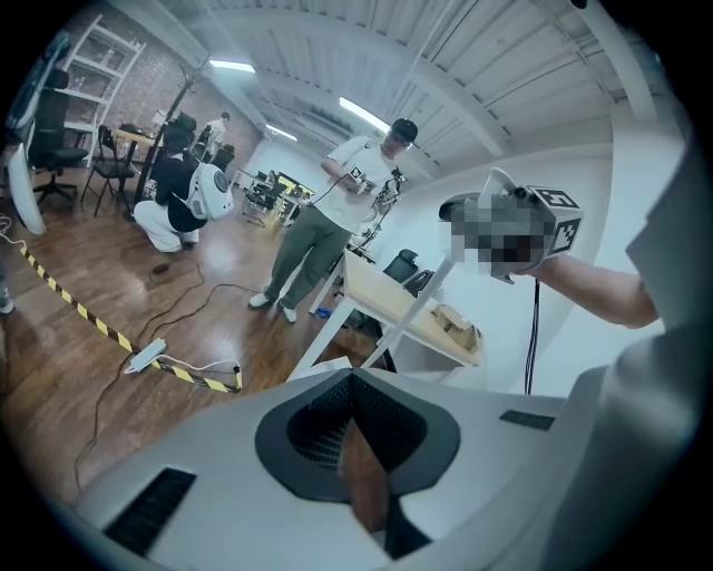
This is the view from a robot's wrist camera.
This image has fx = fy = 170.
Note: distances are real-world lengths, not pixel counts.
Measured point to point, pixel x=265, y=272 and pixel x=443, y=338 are 1.8 m apart.
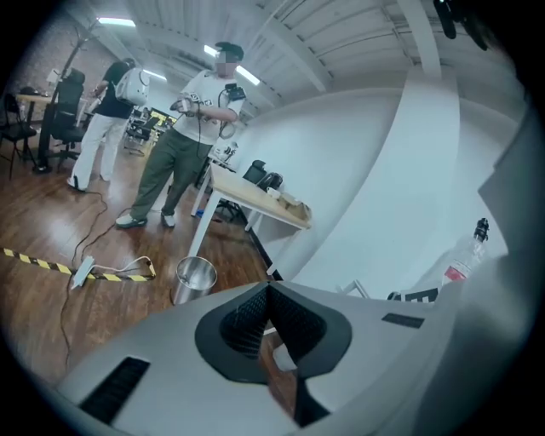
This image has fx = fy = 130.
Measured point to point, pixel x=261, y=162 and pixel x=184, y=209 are 1.5 m apart.
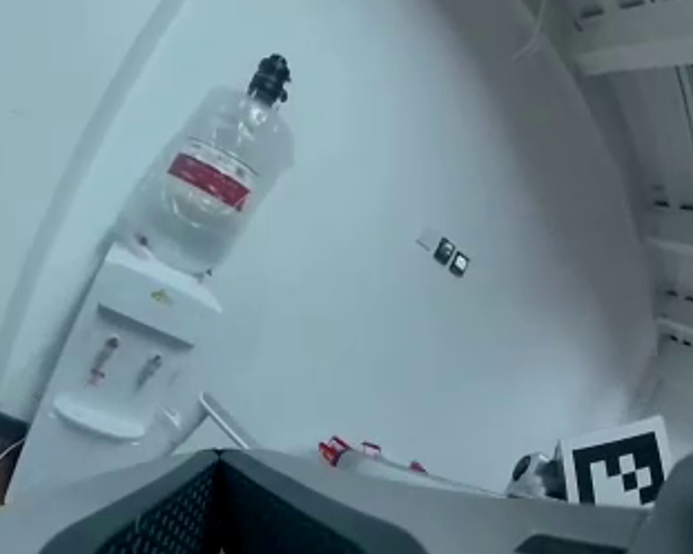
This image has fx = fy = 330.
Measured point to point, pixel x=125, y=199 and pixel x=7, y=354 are 0.6 m apart.
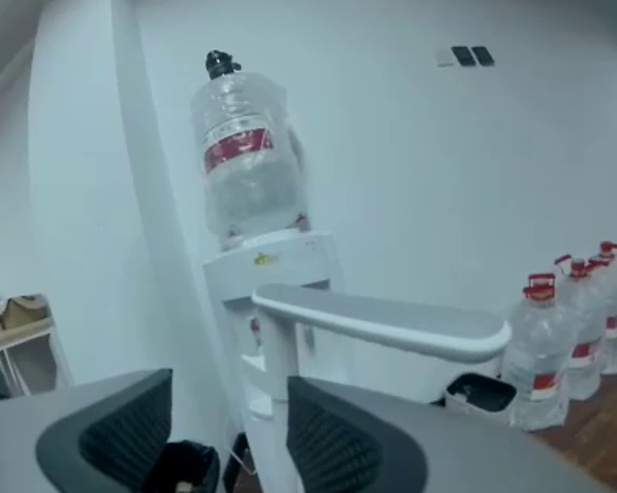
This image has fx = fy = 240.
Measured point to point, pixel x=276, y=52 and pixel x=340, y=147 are 0.5 m apart.
